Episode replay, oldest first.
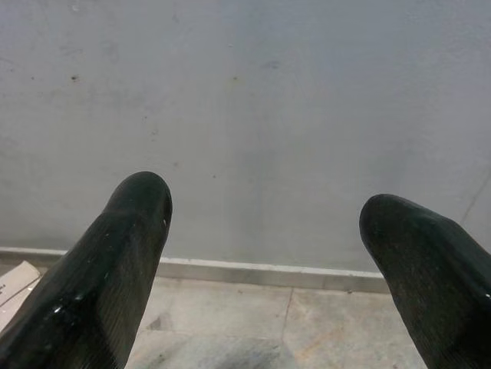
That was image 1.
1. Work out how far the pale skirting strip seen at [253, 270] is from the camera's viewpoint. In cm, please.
91.1 cm.
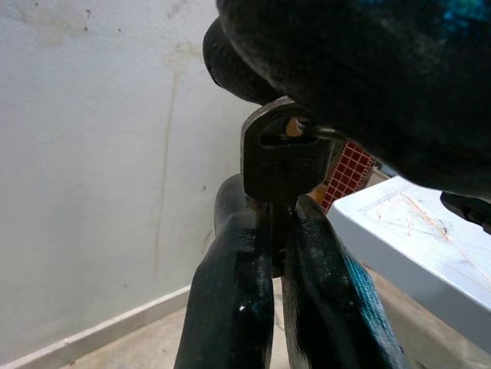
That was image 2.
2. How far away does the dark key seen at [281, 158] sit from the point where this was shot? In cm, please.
6.8 cm.
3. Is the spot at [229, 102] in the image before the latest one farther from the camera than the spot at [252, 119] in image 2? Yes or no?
Yes.
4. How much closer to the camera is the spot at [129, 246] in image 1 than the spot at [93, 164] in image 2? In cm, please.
52.9 cm.
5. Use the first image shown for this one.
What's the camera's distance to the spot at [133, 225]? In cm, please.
7.1 cm.
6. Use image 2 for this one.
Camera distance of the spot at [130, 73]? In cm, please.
56.2 cm.
